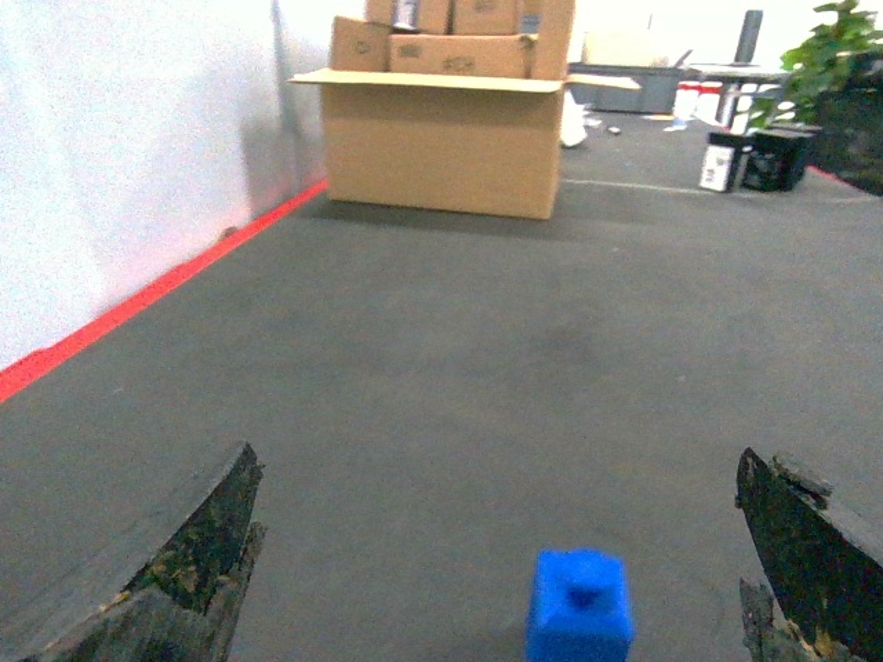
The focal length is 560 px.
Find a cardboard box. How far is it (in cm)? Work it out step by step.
Pixel: (415, 54)
Edges: (390, 55), (531, 57)
Apparent span = sqrt((531 - 390)**2 + (57 - 55)**2) = 141 px
Physical span ~ 26.0 cm
Distance = focal length * physical span / apparent span = 560 * 26.0 / 141 = 103.3 cm
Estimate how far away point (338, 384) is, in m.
0.57
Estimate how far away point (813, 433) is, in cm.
51.9
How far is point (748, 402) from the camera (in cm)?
56.2
